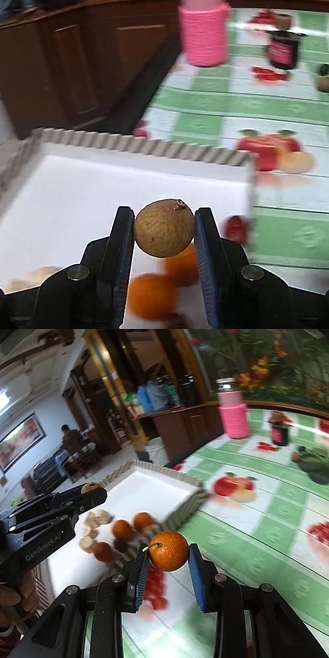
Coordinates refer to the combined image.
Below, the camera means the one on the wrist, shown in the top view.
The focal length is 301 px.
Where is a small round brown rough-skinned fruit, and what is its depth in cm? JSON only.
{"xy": [164, 227], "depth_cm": 10.9}
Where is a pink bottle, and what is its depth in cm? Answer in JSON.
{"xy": [204, 22], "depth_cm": 44.6}
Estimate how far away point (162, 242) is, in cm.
10.8
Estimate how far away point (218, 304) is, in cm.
7.2
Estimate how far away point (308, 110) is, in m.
0.37
